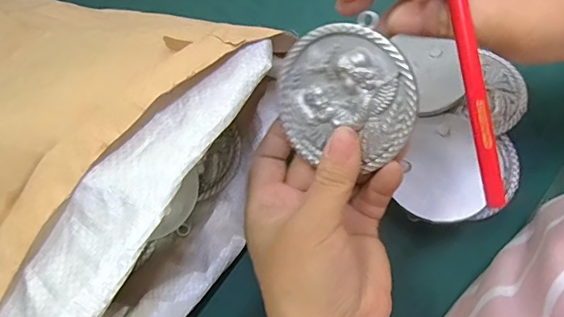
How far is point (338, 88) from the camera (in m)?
0.23
